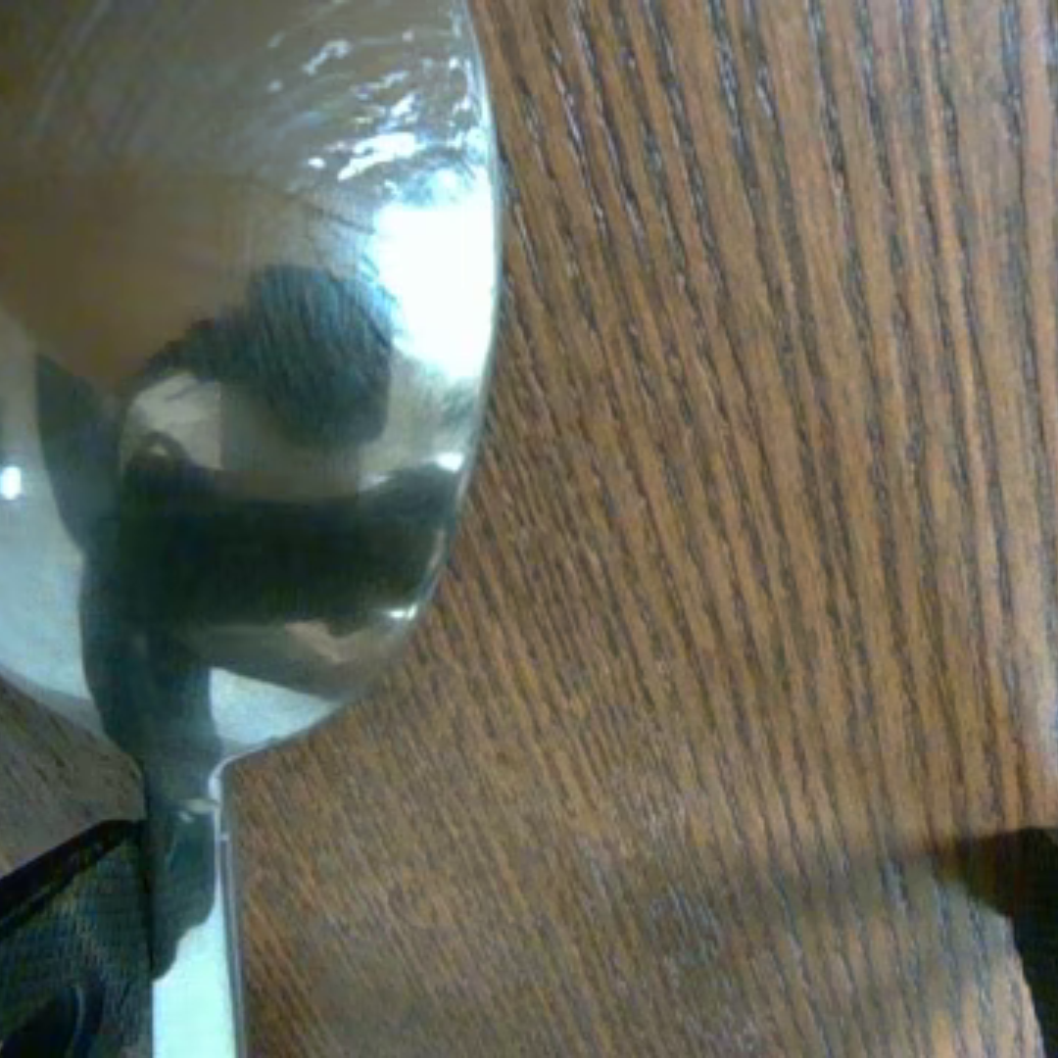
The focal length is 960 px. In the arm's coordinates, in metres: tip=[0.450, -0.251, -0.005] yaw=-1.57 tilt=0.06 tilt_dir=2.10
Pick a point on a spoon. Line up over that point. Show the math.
Spoon: at (189, 277)
Where the gripper would land: (581, 857)
Offset right in the image ≈ -0.028 m
Offset up in the image ≈ 0.059 m
Image right, in the arm's axes = (cos(yaw), sin(yaw)) = (cos(-1.57), sin(-1.57)) = (0.001, -1.000)
Image up, in the arm's axes = (-sin(yaw), cos(yaw)) = (1.000, 0.001)
Move = offset right × image right + offset up × image up = -0.028 × (0.001, -1.000) + 0.059 × (1.000, 0.001) = (0.059, 0.028) m
Target = tip + move = (0.450, -0.251) + (0.059, 0.028) = (0.509, -0.223) m
Distance to move = √(0.059² + 0.028²) = 0.065 m
Lined up before the move (within 0.02 m)? 0.065 ≥ 0.02, so no
